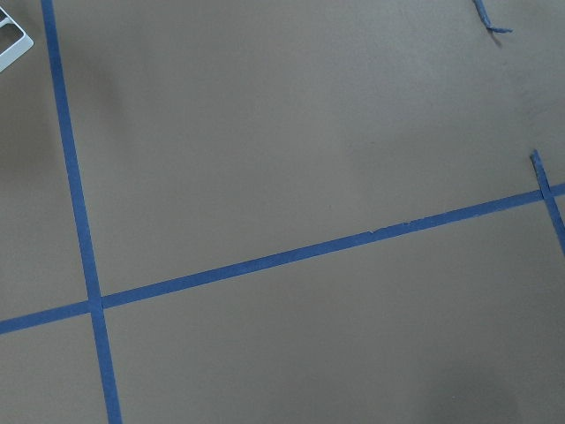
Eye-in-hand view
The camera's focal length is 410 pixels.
Less than 80 cm between the lens and the surface at (173, 26)?
Answer: yes
From the surface at (173, 26), how far is the surface at (519, 179) in cm? Roughly is fine.
Answer: 35 cm
Estimate depth: the surface at (209, 145). (in cm) Roughly is fine.
Answer: 36 cm
Please tell me the depth of the surface at (517, 43) as seen from the camera. (in cm) Roughly is fine.
Answer: 40 cm
How much is the distance from the surface at (312, 95) to the surface at (517, 43) in cm? Roughly is fine.
Answer: 21 cm
What depth does the camera see the surface at (235, 199) at in cm? Roughly is fine.
Answer: 35 cm
Distance, the surface at (158, 323) to the surface at (209, 145) in cm? Roughly is fine.
Answer: 16 cm
